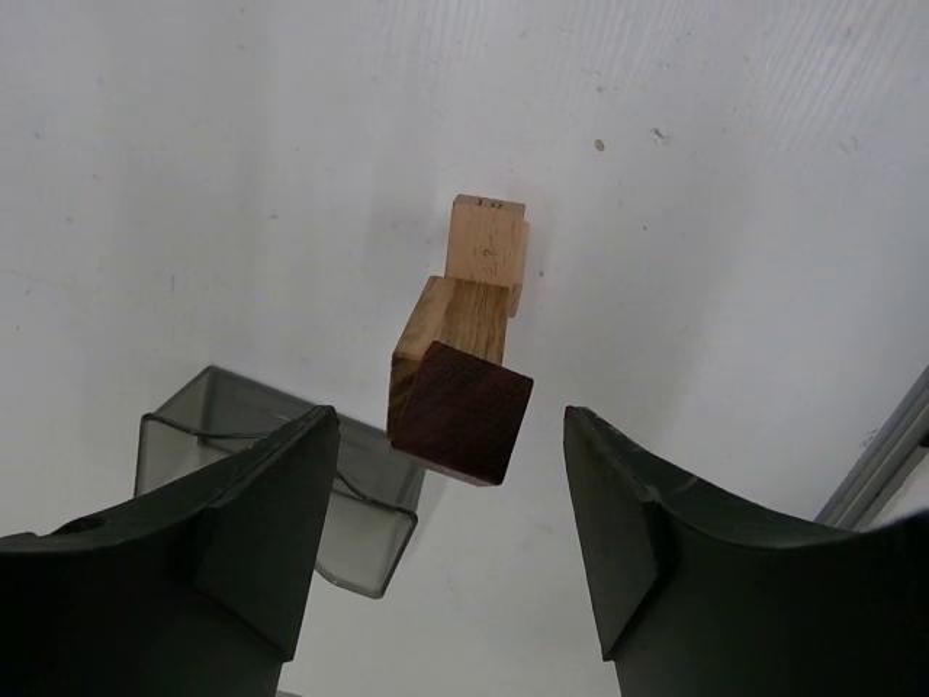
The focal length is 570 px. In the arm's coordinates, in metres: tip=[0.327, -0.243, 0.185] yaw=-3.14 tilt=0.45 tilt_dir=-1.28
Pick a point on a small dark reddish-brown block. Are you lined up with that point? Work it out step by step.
Small dark reddish-brown block: at (466, 405)
Where the gripper would land: (446, 418)
Offset right in the picture ≈ 0.006 m
Offset up in the picture ≈ 0.007 m
Picture right, in the arm's axes = (cos(yaw), sin(yaw)) = (cos(-3.14), sin(-3.14)) = (-1.000, -0.002)
Picture up, in the arm's axes = (-sin(yaw), cos(yaw)) = (0.002, -1.000)
Move = offset right × picture right + offset up × picture up = 0.006 × (-1.000, -0.002) + 0.007 × (0.002, -1.000) = (-0.006, -0.007) m
Goal = tip + move = (0.327, -0.243) + (-0.006, -0.007) = (0.321, -0.250) m
Length of the move = √((-0.006)² + (-0.007)²) = 0.009 m
Lined up (within 0.02 m)? 0.009 < 0.02, so yes
